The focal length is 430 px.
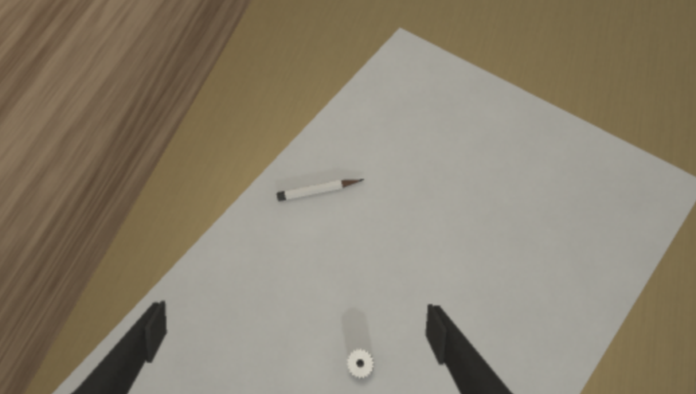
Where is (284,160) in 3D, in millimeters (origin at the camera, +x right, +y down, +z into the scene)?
(-72, -41, 466)

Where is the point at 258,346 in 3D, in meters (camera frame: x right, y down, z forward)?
(-0.084, 0.133, 0.399)

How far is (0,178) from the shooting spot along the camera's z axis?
0.522m

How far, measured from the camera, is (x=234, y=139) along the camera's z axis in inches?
18.96

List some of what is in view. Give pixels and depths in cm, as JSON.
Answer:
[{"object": "pencil", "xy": [315, 188], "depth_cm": 44.0}, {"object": "gear", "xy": [354, 363], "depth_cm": 36.8}]

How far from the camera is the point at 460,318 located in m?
0.396

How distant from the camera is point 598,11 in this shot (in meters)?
0.504

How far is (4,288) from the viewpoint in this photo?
0.583 meters

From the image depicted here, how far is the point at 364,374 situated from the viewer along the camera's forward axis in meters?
0.364

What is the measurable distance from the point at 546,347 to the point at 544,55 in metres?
0.303

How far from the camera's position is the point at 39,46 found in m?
0.511

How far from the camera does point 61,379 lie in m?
0.400
